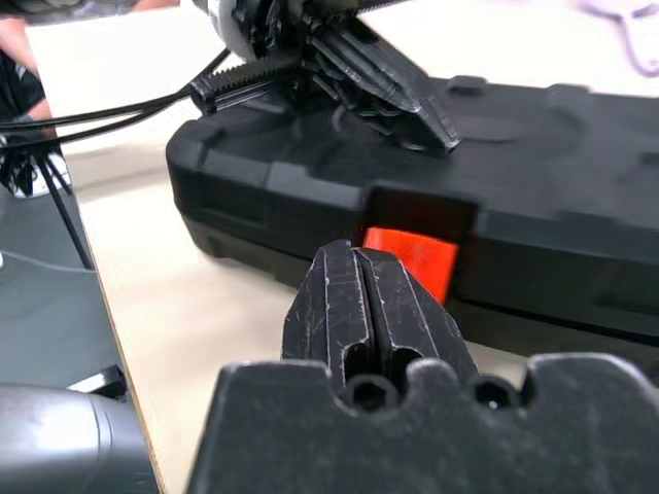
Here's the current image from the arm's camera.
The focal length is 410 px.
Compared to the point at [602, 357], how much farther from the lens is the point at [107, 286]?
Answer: By about 13.4 cm.
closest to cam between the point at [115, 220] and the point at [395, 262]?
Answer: the point at [395, 262]
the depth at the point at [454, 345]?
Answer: About 6.3 cm from the camera.
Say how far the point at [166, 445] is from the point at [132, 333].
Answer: 5.3 cm or so.
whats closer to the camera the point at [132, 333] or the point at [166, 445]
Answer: The nearer one is the point at [166, 445].
